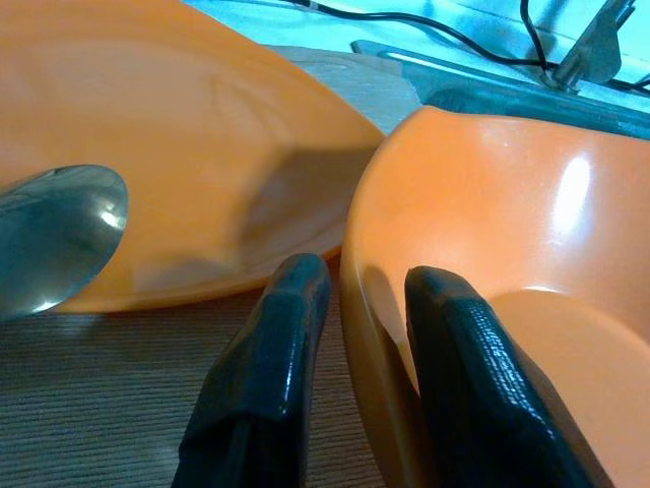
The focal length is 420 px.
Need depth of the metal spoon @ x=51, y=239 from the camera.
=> 13 cm
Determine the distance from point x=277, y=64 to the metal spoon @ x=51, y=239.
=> 19 cm
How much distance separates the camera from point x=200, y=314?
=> 13 cm
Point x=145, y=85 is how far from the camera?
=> 21 cm
